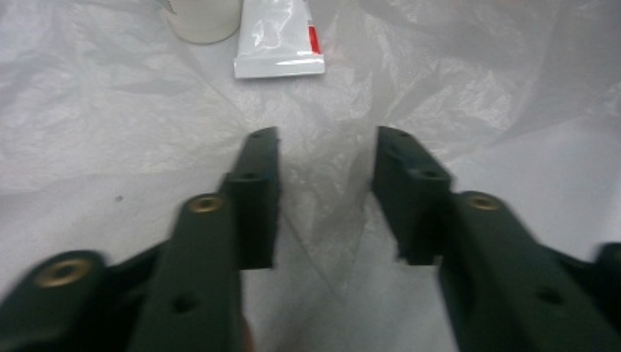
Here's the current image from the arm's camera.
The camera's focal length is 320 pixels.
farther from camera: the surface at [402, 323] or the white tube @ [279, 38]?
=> The white tube @ [279, 38].
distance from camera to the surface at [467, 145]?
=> 11.2 cm.
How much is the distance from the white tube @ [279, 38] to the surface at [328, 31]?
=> 2.3 cm.
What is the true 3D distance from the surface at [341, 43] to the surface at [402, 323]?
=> 10.5 cm.
